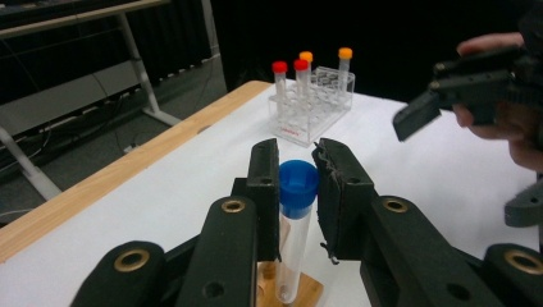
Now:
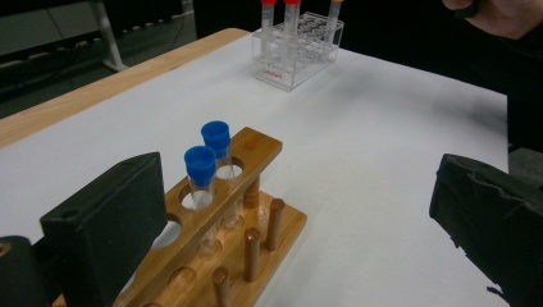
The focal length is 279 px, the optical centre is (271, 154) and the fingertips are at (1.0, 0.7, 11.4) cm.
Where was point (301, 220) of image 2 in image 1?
[317, 291]
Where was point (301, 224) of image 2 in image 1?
[317, 295]
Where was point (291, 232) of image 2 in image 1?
[307, 303]
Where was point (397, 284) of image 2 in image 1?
out of view
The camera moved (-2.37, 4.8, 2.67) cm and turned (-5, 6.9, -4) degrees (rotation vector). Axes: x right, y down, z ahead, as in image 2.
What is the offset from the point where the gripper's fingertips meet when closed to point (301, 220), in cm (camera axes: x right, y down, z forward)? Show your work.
Match in image 1: (317, 291)
Lens distortion: small
Without the rotation = (317, 291) rotated by (5, -6.9, 4) degrees = (274, 262)
Shift in y = 262 - 220 = 42 px
Pixels from centre = 262 - 154 = 108 px
Depth = (focal length * move down - pixels from centre * move ahead) / shift = (279 * 4.8 - 108 * 2.67) / 42 = (1339.2 - 288.36) / 42 = 1050.84 / 42 = 25.0 cm
Right of the camera = (x - centre x) * depth / focal length = (301 - 271) * 25.0 / 279 = 2.7 cm
Down from the camera = (y - centre y) * depth / focal length = (220 - 154) * 25.0 / 279 = 5.9 cm
From the fingertips = (right, down, depth) - fingertips = (2.7, 5.9, 25.0) - (1.0, 0.7, 11.4) = (1.7, 5.2, 13.6) cm
Is that point where the fingertips would close? no
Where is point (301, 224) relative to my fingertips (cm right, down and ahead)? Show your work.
Match in image 1: (317, 295)
Lens distortion: small
Without the rotation = (317, 295) rotated by (5, -6.9, 4) degrees = (273, 266)
Shift in y = 266 - 224 = 42 px
Pixels from centre = 266 - 154 = 112 px
Depth = (focal length * move down - pixels from centre * move ahead) / shift = (279 * 4.8 - 112 * 2.67) / 42 = (1339.2 - 299.04) / 42 = 1040.16 / 42 = 24.8 cm
Right of the camera = (x - centre x) * depth / focal length = (301 - 271) * 24.8 / 279 = 2.7 cm
Down from the camera = (y - centre y) * depth / focal length = (224 - 154) * 24.8 / 279 = 6.2 cm
From the fingertips = (right, down, depth) - fingertips = (2.7, 6.2, 24.8) - (1.0, 0.7, 11.4) = (1.7, 5.5, 13.4) cm
Is that point where the fingertips would close? no
